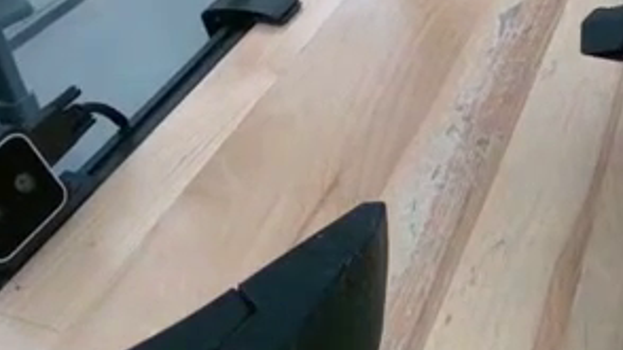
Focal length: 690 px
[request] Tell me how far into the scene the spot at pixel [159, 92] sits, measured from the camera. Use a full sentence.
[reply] The spot at pixel [159, 92] has a depth from the camera of 0.41 metres.
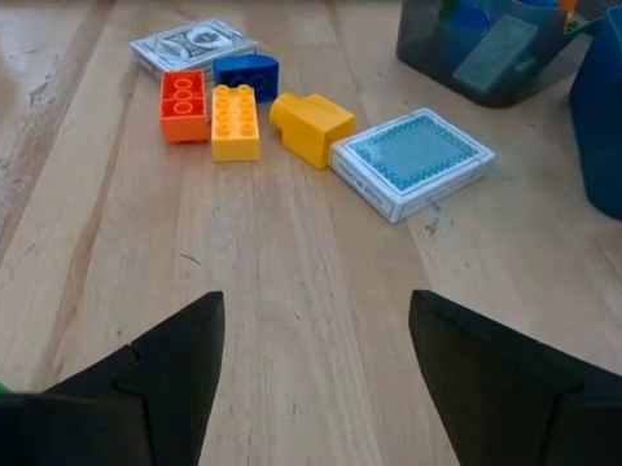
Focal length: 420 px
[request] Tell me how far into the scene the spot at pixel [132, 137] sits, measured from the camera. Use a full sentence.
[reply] The spot at pixel [132, 137] has a depth from the camera of 0.30 metres.
